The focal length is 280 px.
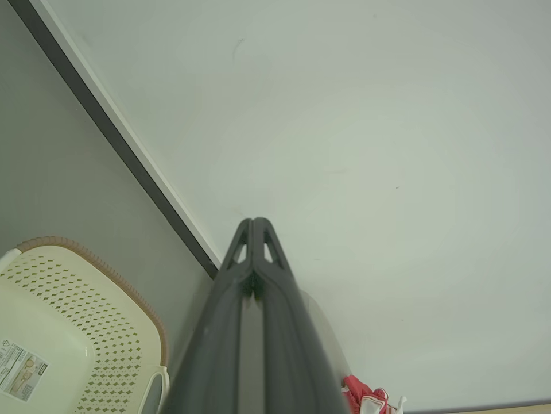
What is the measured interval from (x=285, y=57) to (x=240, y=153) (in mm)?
208

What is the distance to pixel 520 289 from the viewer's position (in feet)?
2.738

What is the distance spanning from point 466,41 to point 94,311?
2.366 feet

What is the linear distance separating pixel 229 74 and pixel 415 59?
316 mm

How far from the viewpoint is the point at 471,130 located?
0.552m

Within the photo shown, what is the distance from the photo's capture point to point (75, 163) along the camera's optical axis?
0.496 meters

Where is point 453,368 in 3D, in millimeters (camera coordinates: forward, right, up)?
(1165, 698, -635)

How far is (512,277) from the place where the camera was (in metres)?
0.805

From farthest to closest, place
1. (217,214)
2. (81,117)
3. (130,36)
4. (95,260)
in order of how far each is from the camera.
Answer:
(217,214)
(81,117)
(130,36)
(95,260)

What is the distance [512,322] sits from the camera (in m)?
0.942

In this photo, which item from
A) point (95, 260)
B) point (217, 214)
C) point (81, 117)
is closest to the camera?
point (95, 260)

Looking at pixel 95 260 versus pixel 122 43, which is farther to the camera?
pixel 122 43

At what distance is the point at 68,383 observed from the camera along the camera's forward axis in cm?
39.2

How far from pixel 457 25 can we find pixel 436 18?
3.6 cm

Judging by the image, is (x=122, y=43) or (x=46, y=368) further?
(x=122, y=43)

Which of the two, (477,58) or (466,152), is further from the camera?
(466,152)

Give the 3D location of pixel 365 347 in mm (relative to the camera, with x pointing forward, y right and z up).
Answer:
(1094, 333, -524)

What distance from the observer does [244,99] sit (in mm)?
524

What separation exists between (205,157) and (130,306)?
0.336 meters

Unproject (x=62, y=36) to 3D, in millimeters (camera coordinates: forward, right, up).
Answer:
(448, -380, 306)

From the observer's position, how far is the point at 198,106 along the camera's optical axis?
534 mm

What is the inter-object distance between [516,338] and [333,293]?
0.674 m

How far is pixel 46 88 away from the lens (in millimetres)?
465
